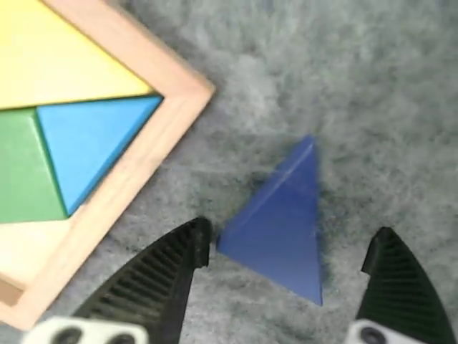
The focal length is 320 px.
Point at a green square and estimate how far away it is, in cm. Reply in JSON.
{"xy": [31, 197], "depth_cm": 10.6}
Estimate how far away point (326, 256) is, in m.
0.126
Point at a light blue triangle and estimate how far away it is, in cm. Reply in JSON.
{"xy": [88, 134], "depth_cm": 9.9}
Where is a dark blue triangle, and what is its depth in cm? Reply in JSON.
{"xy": [270, 236], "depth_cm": 11.9}
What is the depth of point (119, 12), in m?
0.087
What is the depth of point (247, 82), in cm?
9.9
